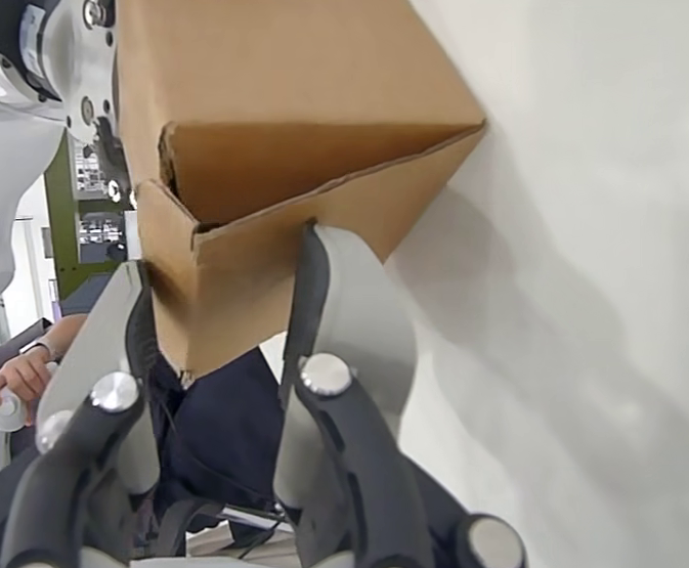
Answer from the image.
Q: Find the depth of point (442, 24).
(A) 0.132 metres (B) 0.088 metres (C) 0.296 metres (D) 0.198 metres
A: (A) 0.132 metres
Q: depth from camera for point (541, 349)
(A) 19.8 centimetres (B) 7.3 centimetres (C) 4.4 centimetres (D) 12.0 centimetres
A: (D) 12.0 centimetres
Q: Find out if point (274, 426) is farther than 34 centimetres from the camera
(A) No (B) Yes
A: (B) Yes
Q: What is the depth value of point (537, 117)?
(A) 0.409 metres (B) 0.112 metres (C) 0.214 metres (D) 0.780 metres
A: (B) 0.112 metres
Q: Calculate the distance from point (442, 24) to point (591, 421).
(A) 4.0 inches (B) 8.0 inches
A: (A) 4.0 inches
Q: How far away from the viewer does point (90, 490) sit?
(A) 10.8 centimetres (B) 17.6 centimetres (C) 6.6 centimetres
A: (C) 6.6 centimetres
